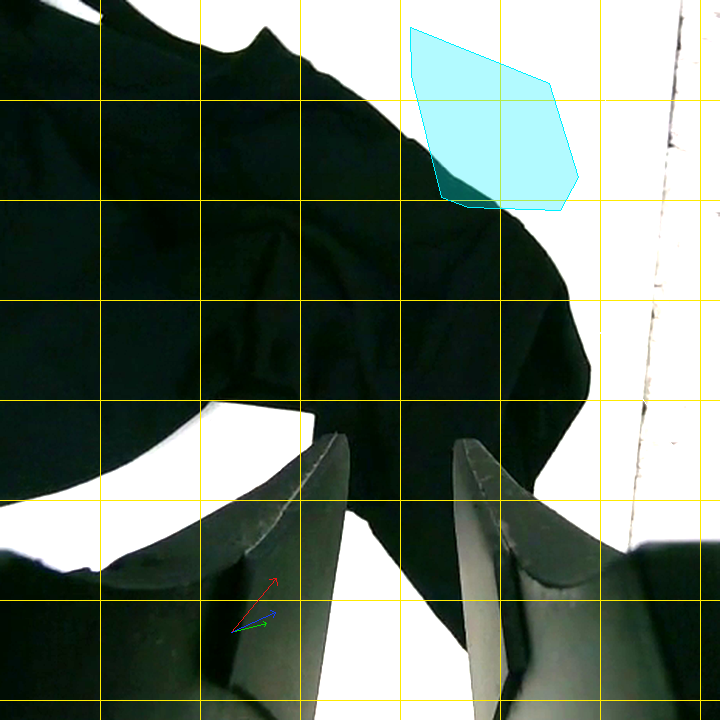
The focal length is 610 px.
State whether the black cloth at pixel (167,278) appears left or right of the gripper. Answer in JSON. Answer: {"answer": "left"}
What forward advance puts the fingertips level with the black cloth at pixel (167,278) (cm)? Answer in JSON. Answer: {"answer_cm": 16.1}
